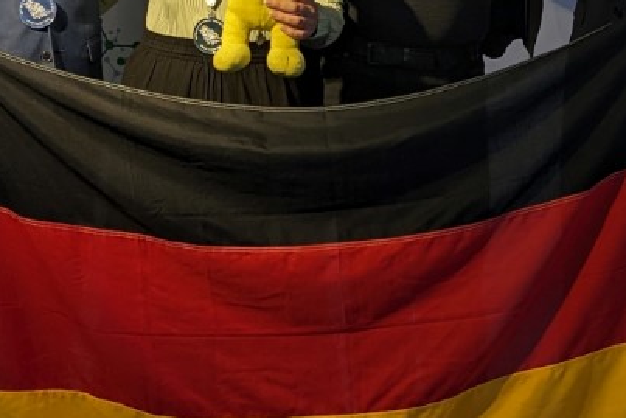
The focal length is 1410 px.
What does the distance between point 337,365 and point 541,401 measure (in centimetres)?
37

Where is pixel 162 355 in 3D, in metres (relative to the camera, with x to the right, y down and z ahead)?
(-0.26, 0.25, 2.45)

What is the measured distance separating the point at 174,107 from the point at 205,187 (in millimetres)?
146

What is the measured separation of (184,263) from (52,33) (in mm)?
477

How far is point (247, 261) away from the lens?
2431mm

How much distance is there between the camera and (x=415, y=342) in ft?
8.18

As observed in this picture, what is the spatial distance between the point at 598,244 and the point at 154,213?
0.79 m

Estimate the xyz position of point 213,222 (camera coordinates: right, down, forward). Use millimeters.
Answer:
(-171, 24, 2419)

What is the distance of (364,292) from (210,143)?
37 cm

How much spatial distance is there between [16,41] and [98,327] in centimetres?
53

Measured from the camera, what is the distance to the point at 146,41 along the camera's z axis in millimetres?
2573

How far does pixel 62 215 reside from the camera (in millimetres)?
2418

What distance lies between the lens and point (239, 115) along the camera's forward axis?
2.39 m

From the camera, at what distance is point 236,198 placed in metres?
2.42

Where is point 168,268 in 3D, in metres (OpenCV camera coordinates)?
(-0.25, 0.10, 2.43)

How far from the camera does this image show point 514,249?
8.21 ft

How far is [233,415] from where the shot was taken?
8.12ft

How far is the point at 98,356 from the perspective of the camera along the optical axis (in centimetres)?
245
